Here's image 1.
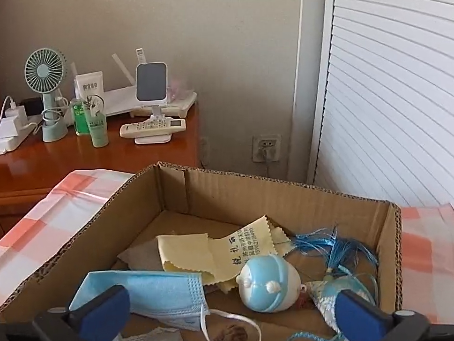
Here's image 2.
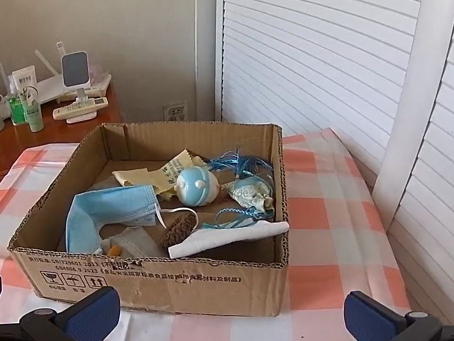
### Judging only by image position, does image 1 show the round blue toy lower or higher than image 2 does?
Lower.

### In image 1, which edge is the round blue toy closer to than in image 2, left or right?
Right.

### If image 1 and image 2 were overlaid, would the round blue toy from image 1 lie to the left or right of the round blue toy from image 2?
Right.

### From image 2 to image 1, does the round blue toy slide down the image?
Yes.

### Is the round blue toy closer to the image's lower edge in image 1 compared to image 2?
Yes.

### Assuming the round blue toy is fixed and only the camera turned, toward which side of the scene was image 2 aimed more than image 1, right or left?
Right.

